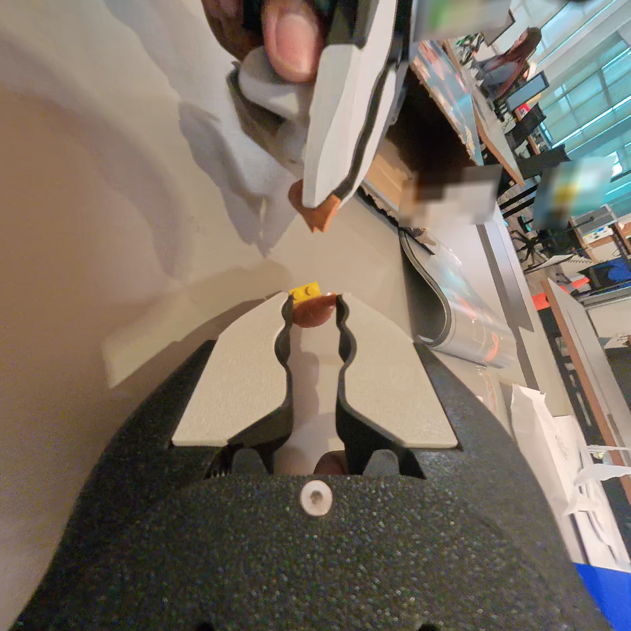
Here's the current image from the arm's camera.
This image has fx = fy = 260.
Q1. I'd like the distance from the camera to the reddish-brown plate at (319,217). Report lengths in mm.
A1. 128

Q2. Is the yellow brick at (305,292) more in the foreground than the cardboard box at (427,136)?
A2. Yes.

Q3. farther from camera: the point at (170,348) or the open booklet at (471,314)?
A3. open booklet at (471,314)

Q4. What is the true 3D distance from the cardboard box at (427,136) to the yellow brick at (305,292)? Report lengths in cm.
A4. 45.3

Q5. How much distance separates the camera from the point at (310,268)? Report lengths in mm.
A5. 195

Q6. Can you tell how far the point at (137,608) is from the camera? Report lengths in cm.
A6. 3.8

